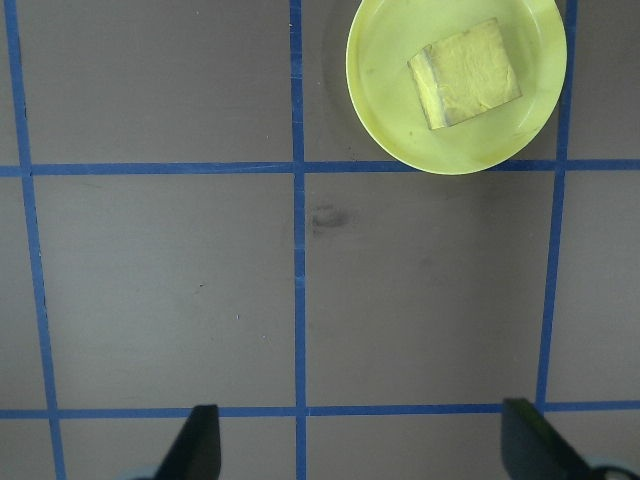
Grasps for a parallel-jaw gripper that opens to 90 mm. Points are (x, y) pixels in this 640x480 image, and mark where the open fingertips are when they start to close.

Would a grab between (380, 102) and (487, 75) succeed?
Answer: No

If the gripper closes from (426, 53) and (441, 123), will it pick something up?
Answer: No

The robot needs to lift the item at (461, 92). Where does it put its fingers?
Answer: [[436, 32], [485, 123]]

